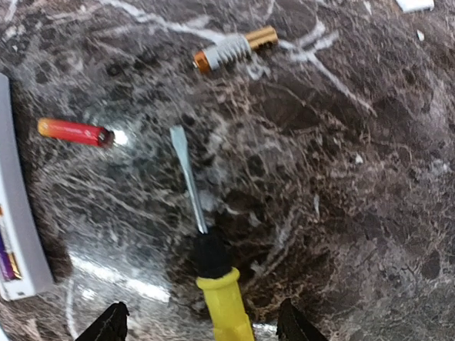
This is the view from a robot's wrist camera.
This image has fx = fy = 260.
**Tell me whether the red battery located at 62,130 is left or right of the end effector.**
left

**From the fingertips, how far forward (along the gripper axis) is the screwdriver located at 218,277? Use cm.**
1.7cm

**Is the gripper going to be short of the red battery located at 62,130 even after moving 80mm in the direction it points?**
nope

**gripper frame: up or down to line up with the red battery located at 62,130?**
up

